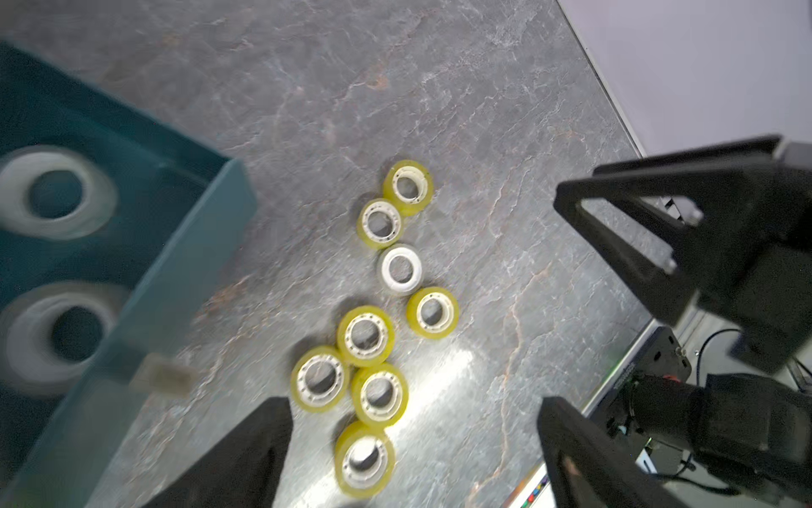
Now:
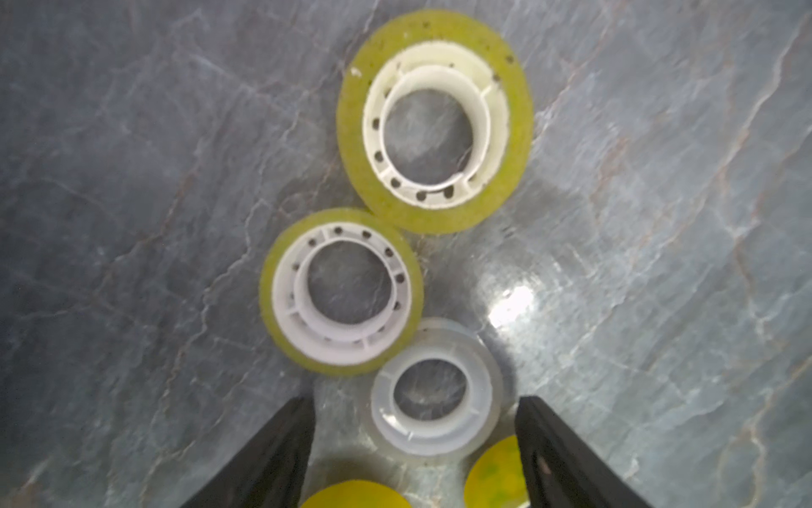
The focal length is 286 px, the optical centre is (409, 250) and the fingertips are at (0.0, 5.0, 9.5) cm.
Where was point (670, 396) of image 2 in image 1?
[482, 291]
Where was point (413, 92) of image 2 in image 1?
[403, 177]
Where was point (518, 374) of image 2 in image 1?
[430, 271]
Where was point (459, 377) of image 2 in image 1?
[411, 267]
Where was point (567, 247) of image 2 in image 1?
[445, 230]
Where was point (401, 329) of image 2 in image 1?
[394, 240]
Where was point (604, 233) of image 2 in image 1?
[456, 228]
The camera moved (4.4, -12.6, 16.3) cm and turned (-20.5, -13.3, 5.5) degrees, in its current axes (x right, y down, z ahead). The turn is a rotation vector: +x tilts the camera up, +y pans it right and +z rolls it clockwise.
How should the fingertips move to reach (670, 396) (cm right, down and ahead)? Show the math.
Same point in image 1: (482, 291)
Lens distortion: small
Without the rotation = (482, 291) rotated by (20.5, 13.3, -5.5) degrees = (560, 174)
Shift in y = 174 - 396 = -222 px
Pixels from centre = 174 - 250 = -76 px
Depth = (focal length * move down - pixels from centre * move ahead) / shift = (286 * (-12.6) - (-76) * 16.3) / (-222) = (-3603.6 - (-1238.8)) / (-222) = -2364.8 / (-222) = 10.7 cm
Right of the camera ~ 9.8 cm
Down from the camera ~ 5.1 cm
From the fingertips = (right, down, depth) - fingertips = (9.8, 5.1, 10.7) - (0.0, 5.0, 9.5) = (9.8, 0.1, 1.2) cm
Would the fingertips close on that exact spot? no
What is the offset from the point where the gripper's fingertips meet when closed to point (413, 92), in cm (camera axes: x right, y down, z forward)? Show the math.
Same point in image 1: (403, 177)
Lens distortion: small
Without the rotation = (403, 177) rotated by (20.5, 13.3, -5.5) degrees = (462, 45)
Shift in x = 462 - 413 = 49 px
Pixels from centre = 462 - 409 = 53 px
Depth = (focal length * move right - pixels from centre * move ahead) / shift = (286 * 4.4 - 53 * 16.3) / 49 = (1258.4 - 863.9) / 49 = 394.5 / 49 = 8.1 cm
Right of the camera ~ 0.1 cm
Down from the camera ~ -4.2 cm
From the fingertips = (right, down, depth) - fingertips = (0.1, -4.2, 8.1) - (0.0, 5.0, 9.5) = (0.1, -9.2, -1.4) cm
Would the fingertips close on that exact spot? no
